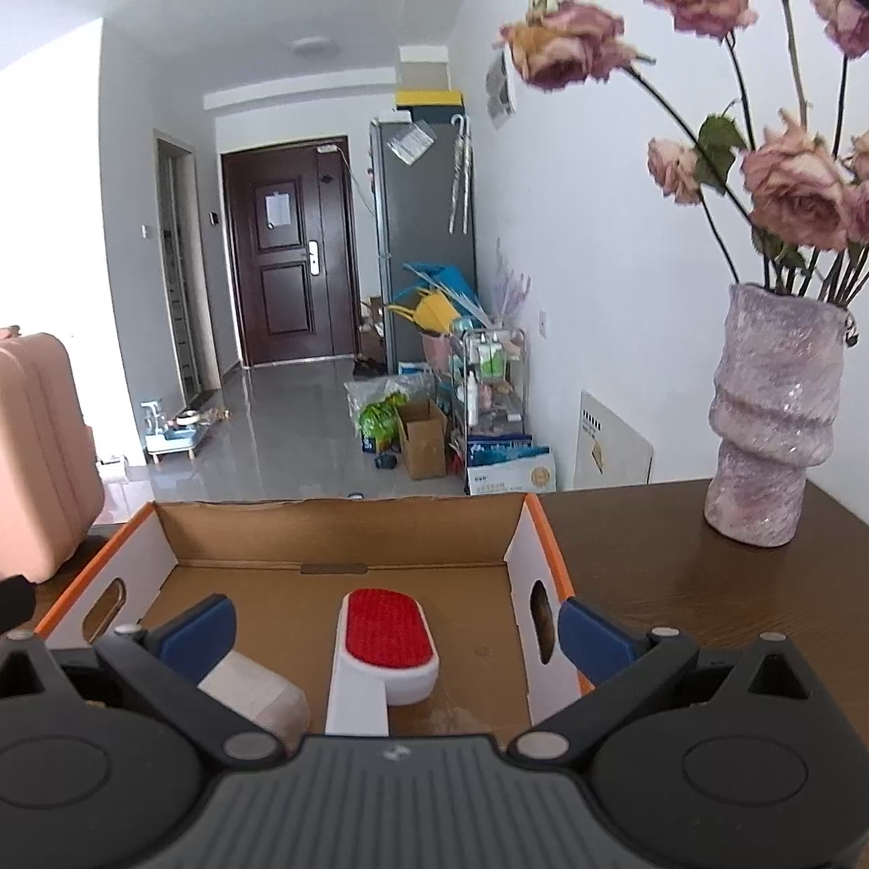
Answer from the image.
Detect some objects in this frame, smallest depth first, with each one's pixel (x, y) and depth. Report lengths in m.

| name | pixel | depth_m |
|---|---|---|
| red and white brush | [386, 656] | 0.243 |
| dried pink rose | [672, 164] | 0.320 |
| pink ceramic vase | [774, 408] | 0.327 |
| open cardboard box | [490, 581] | 0.388 |
| metal storage rack | [498, 358] | 1.767 |
| small brown cardboard box | [422, 425] | 2.123 |
| gray refrigerator | [413, 202] | 2.473 |
| brown door | [289, 208] | 3.902 |
| small brown cardboard box | [371, 344] | 4.058 |

